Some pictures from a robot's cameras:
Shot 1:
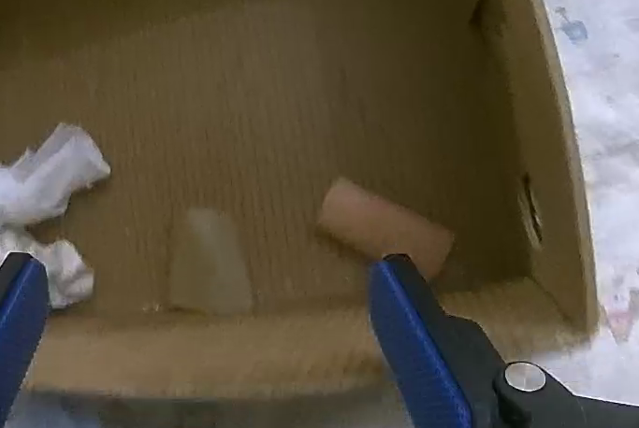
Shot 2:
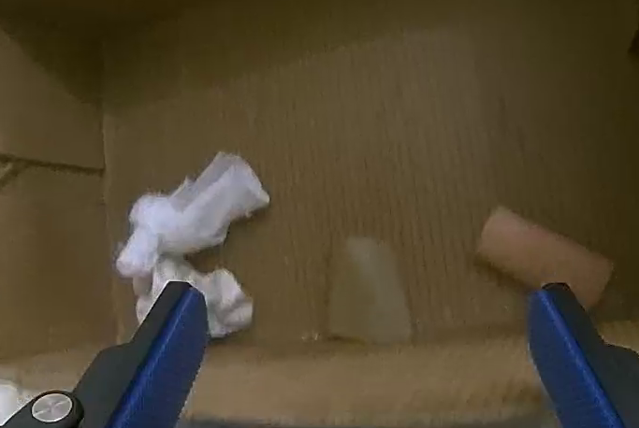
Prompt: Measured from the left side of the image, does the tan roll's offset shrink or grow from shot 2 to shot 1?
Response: Shrink

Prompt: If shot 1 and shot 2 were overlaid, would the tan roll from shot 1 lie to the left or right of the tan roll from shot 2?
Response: Left

